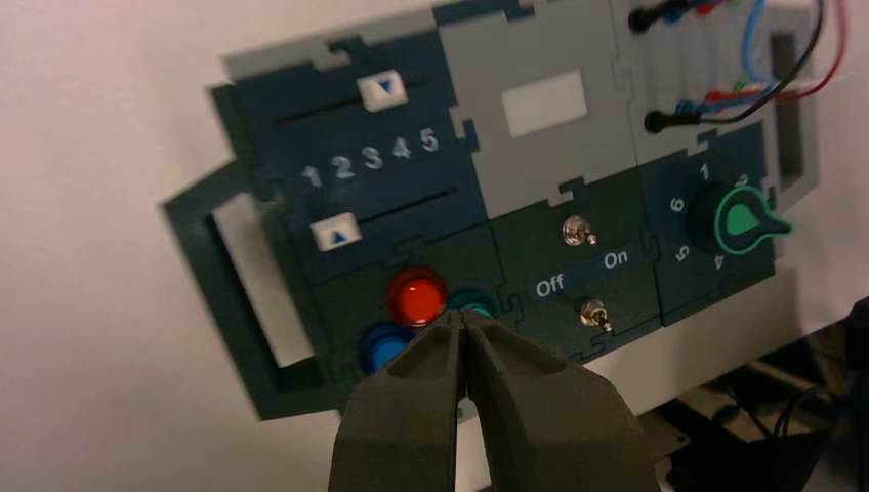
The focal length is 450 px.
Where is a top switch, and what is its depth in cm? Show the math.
Position in the image: (381, 86)
Endpoints: (362, 97), (403, 85)
Apparent size = √((403 - 362)² + (97 - 85)²) = 43 px
Actual size ≈ 2.0 cm
Depth = focal length · actual size / apparent size = 450 · 2.0 / 43 = 20.9 cm
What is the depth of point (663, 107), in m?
0.262
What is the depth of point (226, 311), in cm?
21.4
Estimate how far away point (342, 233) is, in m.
0.206
